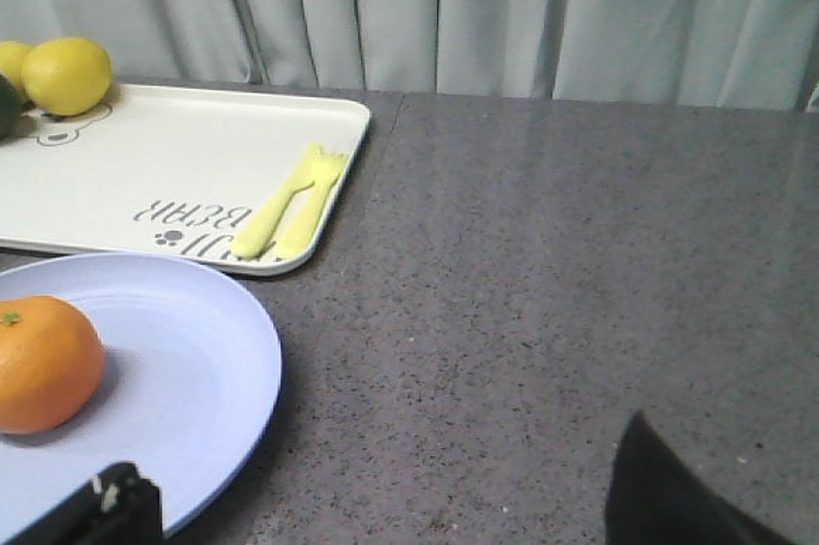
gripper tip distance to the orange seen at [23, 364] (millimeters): 265
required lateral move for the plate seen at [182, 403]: left
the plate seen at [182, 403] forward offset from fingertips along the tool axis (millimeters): 235
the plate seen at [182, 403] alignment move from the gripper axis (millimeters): left 103 and down 104
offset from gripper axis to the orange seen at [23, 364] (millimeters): left 164 and down 64
